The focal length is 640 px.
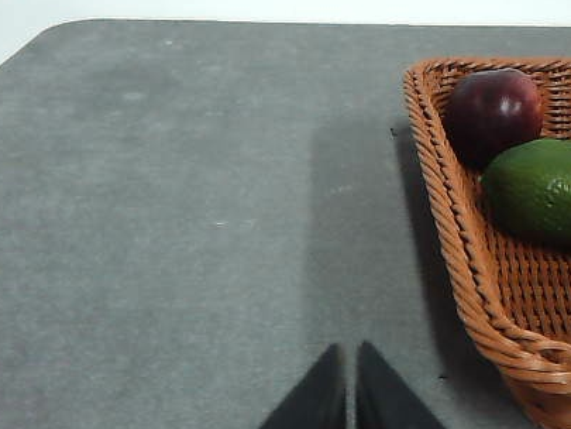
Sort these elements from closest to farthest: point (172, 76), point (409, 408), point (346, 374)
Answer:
point (409, 408) < point (346, 374) < point (172, 76)

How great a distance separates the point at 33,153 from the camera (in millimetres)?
451

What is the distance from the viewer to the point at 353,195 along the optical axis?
397 millimetres

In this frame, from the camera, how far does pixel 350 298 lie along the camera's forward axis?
31.6 cm

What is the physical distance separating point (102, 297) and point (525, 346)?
0.669 feet

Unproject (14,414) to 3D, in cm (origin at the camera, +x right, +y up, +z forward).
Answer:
(-10.6, -7.9, 26.7)

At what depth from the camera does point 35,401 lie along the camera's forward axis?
271 millimetres

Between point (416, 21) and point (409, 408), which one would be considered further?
point (416, 21)

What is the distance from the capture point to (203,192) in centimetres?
40.4

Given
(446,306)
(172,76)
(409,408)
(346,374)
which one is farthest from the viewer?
(172,76)

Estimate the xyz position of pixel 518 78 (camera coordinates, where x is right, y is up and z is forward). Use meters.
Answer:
(0.142, 0.084, 0.380)

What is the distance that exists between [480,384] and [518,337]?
61 millimetres

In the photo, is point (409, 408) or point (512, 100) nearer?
point (409, 408)

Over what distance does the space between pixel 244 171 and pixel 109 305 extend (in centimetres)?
14.1

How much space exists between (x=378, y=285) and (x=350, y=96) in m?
0.247

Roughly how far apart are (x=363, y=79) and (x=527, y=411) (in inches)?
14.67

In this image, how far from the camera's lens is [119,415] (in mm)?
263

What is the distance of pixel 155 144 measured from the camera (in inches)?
18.07

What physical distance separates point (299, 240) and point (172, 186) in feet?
0.322

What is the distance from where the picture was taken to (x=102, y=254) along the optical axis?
1.156 feet

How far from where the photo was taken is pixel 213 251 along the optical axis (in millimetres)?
352

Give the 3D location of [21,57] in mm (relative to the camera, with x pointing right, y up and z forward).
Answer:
(-241, 145, 620)

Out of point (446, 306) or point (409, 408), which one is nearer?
point (409, 408)
